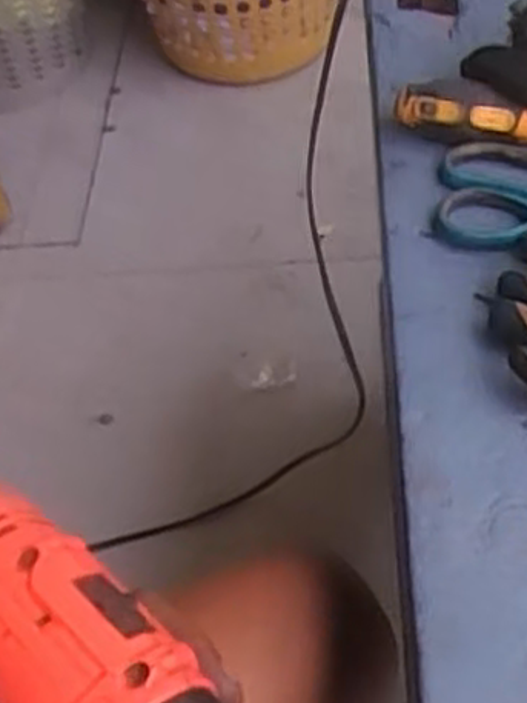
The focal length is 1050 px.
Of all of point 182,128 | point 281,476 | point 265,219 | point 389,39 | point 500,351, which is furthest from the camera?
point 182,128

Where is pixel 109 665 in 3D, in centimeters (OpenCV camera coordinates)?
(-4.3, 8.9, 31.4)

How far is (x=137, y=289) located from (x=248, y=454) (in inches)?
15.32

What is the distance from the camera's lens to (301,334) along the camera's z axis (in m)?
1.367

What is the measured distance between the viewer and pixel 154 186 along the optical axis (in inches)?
66.58

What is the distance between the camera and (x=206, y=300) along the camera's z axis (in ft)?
4.886

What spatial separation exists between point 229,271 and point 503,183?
0.986m

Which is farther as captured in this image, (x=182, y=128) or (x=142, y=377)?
(x=182, y=128)

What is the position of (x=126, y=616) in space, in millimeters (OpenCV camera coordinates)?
(-40, 79, 328)

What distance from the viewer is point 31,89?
181.5 centimetres

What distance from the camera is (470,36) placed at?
65.1 cm

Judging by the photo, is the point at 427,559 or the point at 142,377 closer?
the point at 427,559

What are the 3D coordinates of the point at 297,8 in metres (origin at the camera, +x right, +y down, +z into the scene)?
(0.054, -0.562, 1.684)

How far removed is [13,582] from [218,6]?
1.453 m

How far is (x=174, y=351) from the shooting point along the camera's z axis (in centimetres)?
141.9

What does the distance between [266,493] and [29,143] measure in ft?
2.893

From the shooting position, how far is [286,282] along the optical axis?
146.2 centimetres

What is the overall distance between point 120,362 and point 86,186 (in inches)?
17.86

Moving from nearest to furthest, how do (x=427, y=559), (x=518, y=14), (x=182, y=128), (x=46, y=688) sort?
(x=46, y=688) < (x=427, y=559) < (x=518, y=14) < (x=182, y=128)

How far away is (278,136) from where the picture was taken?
5.497ft

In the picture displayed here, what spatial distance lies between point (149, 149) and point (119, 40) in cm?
30.3

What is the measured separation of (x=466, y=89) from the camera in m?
0.569

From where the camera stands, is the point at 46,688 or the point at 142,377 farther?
the point at 142,377
